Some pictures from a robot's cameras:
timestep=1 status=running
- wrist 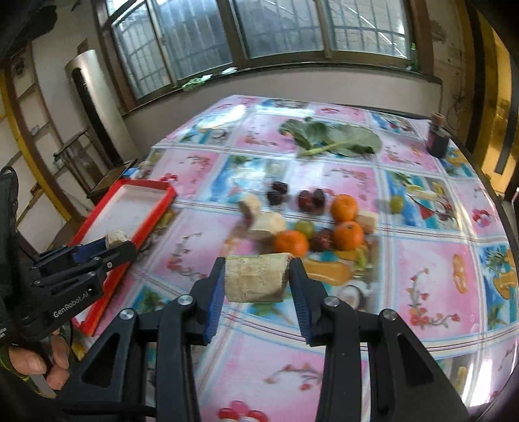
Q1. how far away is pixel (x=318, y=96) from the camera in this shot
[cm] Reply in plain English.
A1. Roughly 106.0 cm.

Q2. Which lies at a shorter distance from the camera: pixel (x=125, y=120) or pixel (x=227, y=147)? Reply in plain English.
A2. Pixel (x=227, y=147) is the nearer one.

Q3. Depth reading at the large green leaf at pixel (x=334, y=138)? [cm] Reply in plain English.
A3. 36.2 cm.

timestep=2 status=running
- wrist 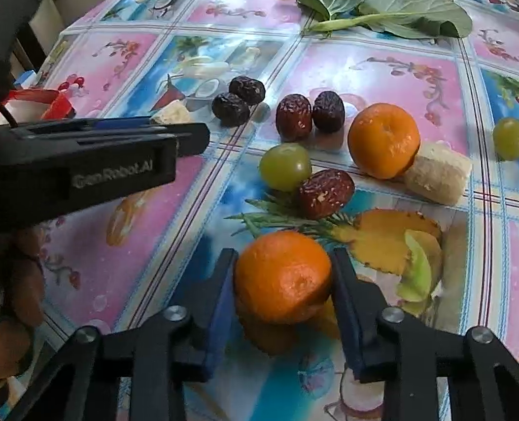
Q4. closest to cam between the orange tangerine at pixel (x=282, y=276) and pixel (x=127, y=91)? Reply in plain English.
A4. The orange tangerine at pixel (x=282, y=276) is the nearer one.

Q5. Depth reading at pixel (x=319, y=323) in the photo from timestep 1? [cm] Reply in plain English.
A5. I'd say 6.9 cm.

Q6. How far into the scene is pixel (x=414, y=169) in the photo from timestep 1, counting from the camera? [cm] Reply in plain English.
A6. Pixel (x=414, y=169) in the photo from timestep 1 sits about 27.3 cm away.

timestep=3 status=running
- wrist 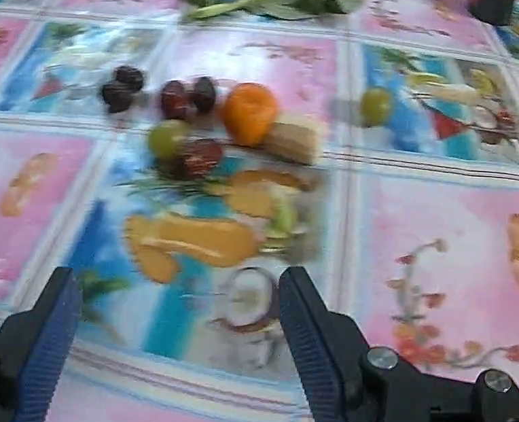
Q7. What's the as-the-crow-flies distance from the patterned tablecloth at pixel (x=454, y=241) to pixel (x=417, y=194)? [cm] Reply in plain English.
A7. The distance is about 3.5 cm.

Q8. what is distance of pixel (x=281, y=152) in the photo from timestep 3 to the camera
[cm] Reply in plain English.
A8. It's 23.4 cm away.

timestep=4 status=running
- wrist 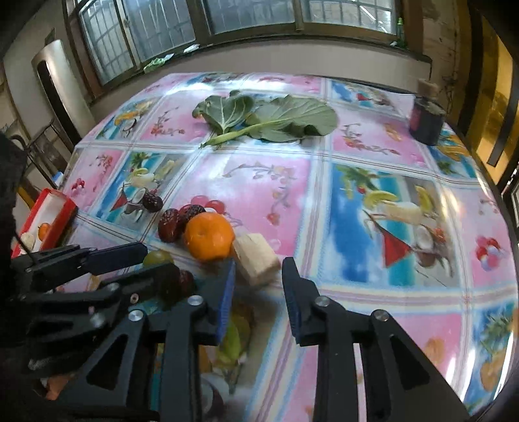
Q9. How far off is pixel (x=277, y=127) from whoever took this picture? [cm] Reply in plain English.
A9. About 24.2 cm from the camera.

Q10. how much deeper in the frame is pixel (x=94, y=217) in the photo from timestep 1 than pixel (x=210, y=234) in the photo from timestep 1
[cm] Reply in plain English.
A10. Just about 6.7 cm.

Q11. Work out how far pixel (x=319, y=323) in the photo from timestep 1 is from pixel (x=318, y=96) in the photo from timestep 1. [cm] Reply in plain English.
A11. Somewhere around 131.6 cm.

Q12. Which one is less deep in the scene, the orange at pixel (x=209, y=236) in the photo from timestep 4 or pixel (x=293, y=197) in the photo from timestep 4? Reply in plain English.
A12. The orange at pixel (x=209, y=236) in the photo from timestep 4 is the nearer one.

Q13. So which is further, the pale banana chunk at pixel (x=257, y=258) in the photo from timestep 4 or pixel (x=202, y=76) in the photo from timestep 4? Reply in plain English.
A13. Pixel (x=202, y=76) in the photo from timestep 4 is deeper.

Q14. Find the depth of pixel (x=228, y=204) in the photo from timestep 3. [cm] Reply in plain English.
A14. About 22.3 cm.

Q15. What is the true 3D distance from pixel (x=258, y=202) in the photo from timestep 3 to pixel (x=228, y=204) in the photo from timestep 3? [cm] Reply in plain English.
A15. ~1.6 cm

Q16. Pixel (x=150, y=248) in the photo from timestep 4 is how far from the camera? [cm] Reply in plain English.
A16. Close to 16.2 cm.

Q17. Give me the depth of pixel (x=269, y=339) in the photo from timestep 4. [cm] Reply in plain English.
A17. Maybe 10.7 cm.

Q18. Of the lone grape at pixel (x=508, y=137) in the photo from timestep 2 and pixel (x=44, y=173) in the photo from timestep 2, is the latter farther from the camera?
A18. No

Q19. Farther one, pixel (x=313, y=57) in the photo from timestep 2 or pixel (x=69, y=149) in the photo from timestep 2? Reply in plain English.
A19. Pixel (x=313, y=57) in the photo from timestep 2, it's more distant.

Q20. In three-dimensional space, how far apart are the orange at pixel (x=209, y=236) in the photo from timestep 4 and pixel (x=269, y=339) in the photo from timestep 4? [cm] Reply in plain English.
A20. About 7.6 cm apart.

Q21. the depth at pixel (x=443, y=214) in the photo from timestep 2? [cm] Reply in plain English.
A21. The depth is 12.6 cm.

